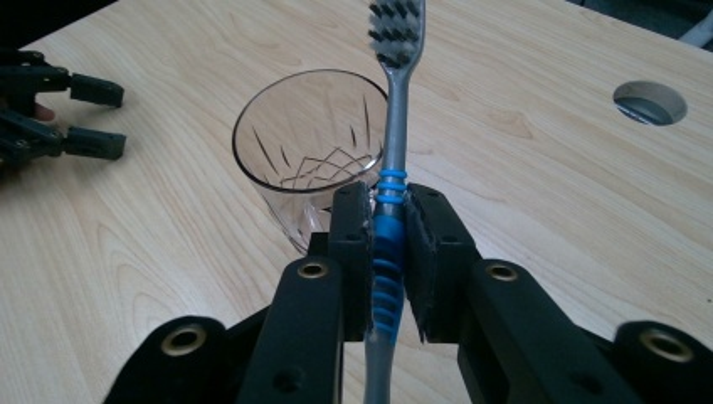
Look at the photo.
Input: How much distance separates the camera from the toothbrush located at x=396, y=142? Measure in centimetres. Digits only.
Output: 10
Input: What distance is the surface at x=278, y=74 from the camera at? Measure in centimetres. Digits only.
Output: 35
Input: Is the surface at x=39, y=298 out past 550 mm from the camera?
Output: Nope.
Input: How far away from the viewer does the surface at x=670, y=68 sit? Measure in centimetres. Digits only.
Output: 30
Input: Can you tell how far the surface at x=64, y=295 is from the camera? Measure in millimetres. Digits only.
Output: 250
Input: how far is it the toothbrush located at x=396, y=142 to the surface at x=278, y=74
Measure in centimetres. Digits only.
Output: 29
